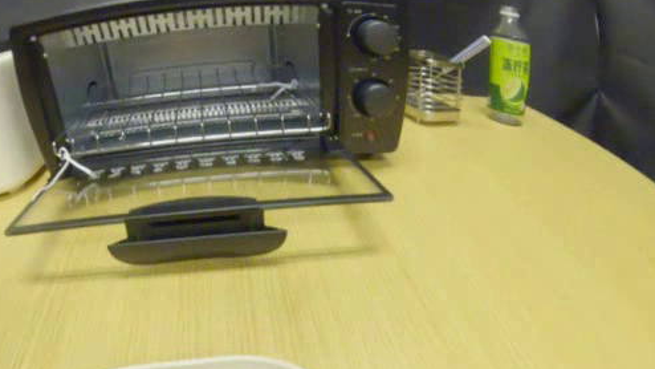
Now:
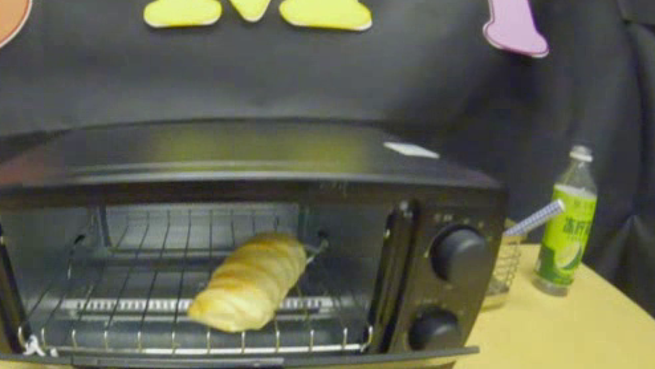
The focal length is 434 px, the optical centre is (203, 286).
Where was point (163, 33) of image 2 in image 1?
out of view
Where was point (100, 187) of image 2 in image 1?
[119, 10]
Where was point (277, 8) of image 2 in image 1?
out of view
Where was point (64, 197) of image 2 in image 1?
[95, 19]
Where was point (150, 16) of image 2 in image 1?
out of view
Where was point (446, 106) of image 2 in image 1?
out of view
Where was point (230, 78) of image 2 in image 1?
out of view
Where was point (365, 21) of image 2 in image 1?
out of view
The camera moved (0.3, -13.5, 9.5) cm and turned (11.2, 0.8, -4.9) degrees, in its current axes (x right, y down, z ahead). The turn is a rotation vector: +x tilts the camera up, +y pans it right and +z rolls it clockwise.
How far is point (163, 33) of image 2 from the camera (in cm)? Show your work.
In image 1: out of view, so can't triangulate
Estimated depth ≈ 52.2 cm
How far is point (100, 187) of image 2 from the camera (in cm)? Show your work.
In image 1: (119, 10)
Lens distortion: too large to triangulate
Estimated depth ≈ 21.4 cm
